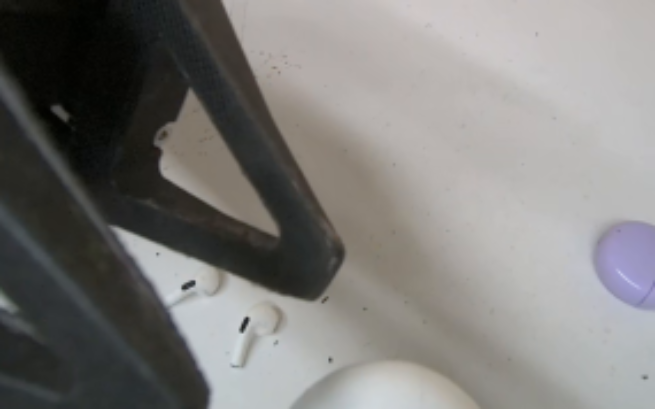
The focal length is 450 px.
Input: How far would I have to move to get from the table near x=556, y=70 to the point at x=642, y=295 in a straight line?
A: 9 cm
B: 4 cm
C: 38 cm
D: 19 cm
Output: D
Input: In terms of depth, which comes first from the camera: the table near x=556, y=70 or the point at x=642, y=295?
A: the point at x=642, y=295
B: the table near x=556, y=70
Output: A
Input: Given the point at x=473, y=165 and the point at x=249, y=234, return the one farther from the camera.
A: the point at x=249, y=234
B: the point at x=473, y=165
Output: B
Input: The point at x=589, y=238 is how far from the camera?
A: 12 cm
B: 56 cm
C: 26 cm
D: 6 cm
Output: C
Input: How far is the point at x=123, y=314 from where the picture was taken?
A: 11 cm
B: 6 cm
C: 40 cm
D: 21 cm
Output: B
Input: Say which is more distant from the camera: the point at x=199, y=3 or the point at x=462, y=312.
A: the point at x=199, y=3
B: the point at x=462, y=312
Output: B
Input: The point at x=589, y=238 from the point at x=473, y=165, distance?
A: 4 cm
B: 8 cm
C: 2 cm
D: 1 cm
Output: B
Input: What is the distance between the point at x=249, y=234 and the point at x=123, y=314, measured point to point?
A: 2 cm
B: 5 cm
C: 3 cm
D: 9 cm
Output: B
